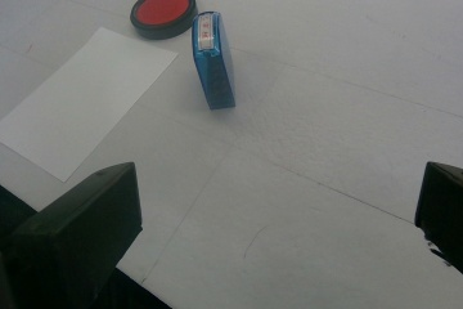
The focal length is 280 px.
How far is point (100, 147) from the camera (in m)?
0.224
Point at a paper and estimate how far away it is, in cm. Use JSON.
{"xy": [55, 126], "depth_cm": 24.0}
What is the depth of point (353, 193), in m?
0.183
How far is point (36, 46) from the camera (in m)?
0.299
